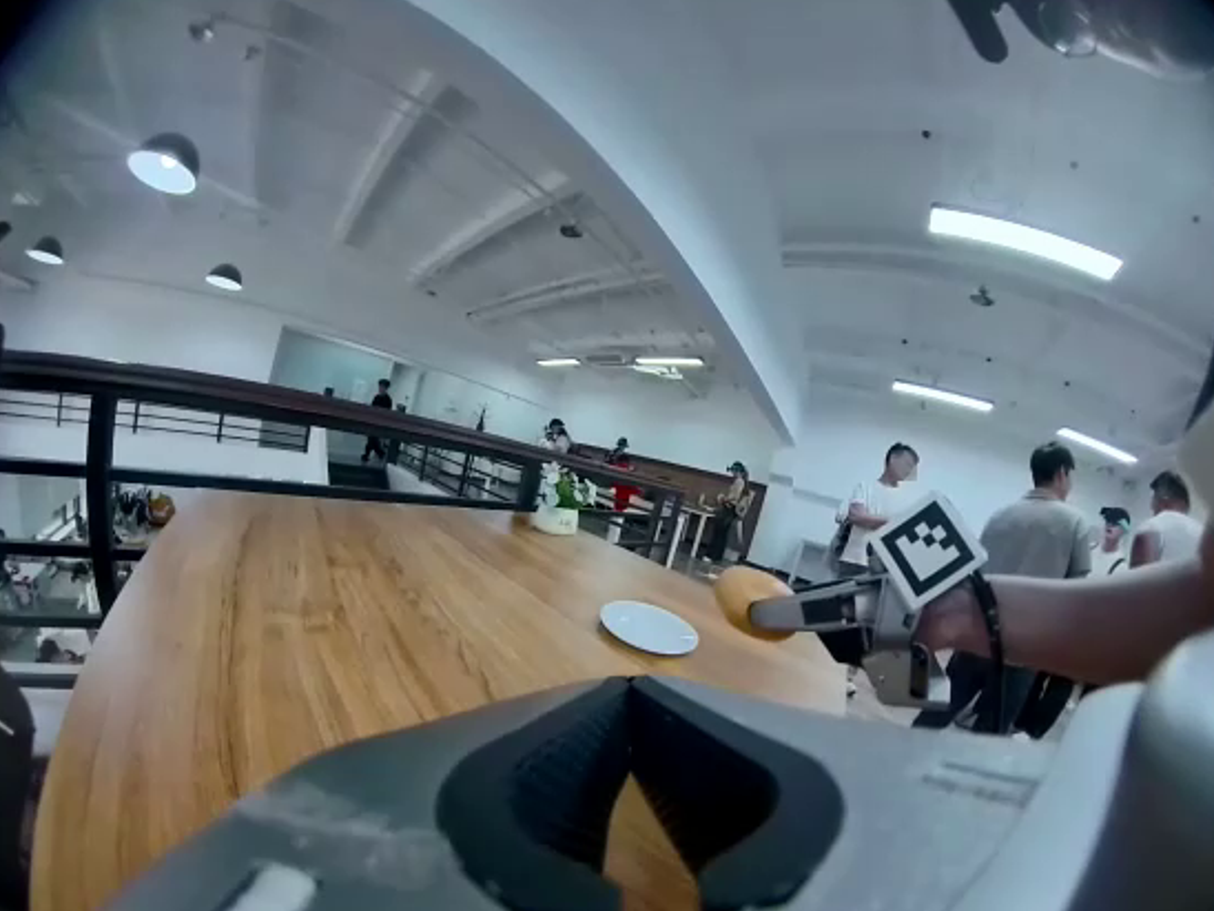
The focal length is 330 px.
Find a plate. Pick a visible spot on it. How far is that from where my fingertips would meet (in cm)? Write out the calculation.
Where the fingertips would meet: pixel (637, 655), depth ≈ 11.0 cm
Plate: pixel (650, 628), depth ≈ 48.8 cm
Forward = object depth - fingertip depth = 48.8 - 11.0 = 37.8 cm
Right of the fingertips ≈ 4.6 cm
Down from the fingertips ≈ 13.9 cm
Distance = √(forward² + right² + down²) = √(37.8² + 4.6² + 13.9²) = 40.5 cm
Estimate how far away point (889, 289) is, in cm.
236.5
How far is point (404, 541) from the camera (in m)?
0.55
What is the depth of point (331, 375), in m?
4.34
